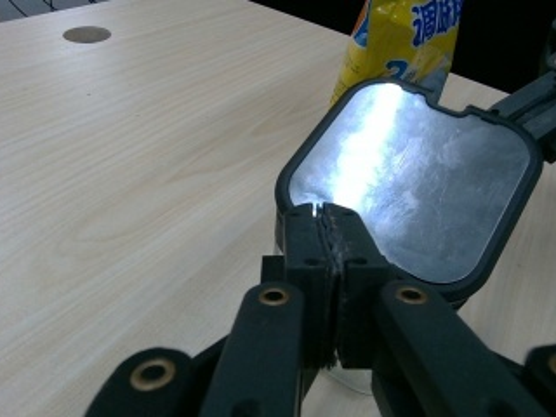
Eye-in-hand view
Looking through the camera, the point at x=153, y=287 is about 203 millimeters away.
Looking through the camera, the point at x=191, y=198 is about 253 millimeters away.
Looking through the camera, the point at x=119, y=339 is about 181 millimeters away.
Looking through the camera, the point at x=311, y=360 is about 81 millimeters away.
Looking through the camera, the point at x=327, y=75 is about 407 millimeters away.
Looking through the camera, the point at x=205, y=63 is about 399 millimeters away.
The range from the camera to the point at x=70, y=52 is 383 millimeters.
